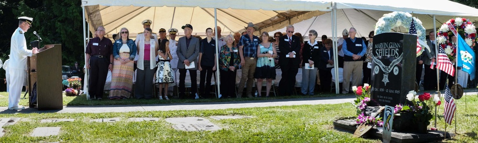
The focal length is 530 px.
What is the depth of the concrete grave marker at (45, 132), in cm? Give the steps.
Opposite edges: (32, 131), (59, 131)
True span across the line of sight ≈ 33.6 cm
Span in the image = 59 - 32 = 27 px
Distance = focal length × true span / span in the image = 530 × 33.6 / 27 = 659.6 cm
